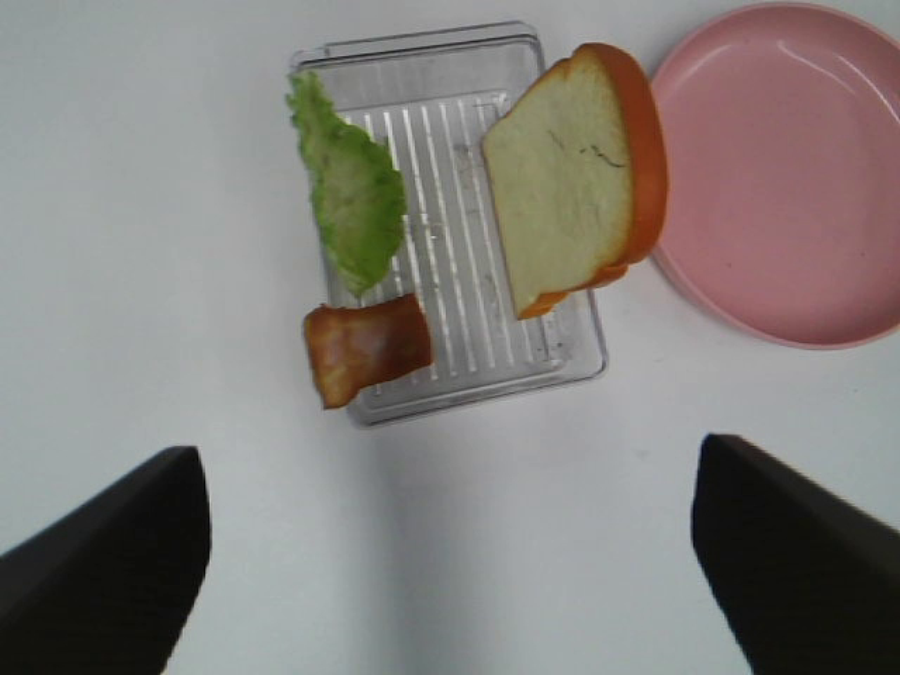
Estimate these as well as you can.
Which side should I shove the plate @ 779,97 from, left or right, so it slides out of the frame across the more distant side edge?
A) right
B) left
A)
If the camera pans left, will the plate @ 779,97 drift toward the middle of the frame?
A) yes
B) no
B)
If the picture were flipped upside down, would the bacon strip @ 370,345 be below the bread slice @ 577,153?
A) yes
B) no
B)
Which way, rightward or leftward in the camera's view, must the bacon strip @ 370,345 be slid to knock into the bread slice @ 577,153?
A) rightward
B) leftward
A)
